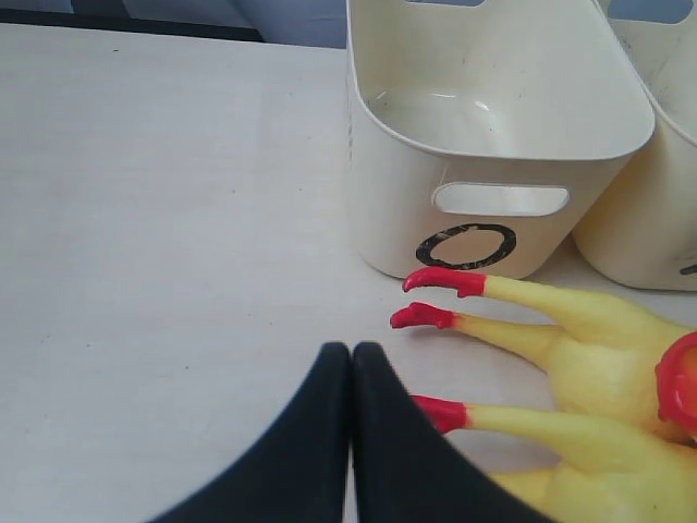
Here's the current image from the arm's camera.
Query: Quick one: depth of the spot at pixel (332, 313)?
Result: Its depth is about 0.380 m.
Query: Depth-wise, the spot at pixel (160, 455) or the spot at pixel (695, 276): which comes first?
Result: Going with the spot at pixel (160, 455).
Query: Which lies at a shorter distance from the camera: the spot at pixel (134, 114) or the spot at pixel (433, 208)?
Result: Going with the spot at pixel (433, 208).
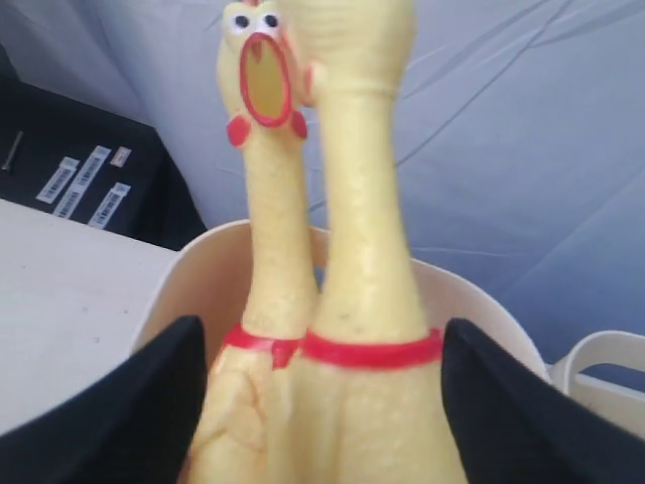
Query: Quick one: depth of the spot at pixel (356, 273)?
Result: Its depth is about 0.167 m.
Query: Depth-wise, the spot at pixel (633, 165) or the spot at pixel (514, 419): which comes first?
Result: Going with the spot at pixel (514, 419).
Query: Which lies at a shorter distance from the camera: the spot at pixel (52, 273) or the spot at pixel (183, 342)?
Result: Going with the spot at pixel (183, 342).
